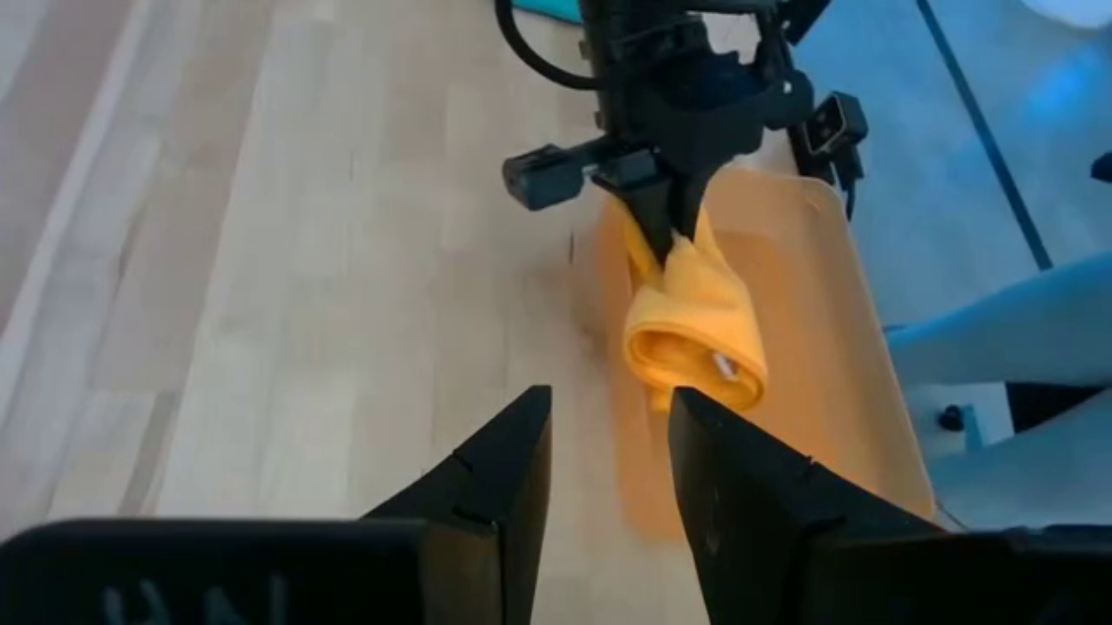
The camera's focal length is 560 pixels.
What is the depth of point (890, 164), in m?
2.168
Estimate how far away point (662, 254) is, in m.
0.357
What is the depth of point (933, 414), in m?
1.560
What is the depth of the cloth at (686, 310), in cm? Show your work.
Actual size ~ 7.7 cm
Edge pixels: (628, 312), (753, 309)
Apparent size = sqrt((753 - 628)**2 + (312 - 309)**2) = 125 px
Depth = focal length * actual size / apparent size = 560 * 7.7 / 125 = 34.5 cm
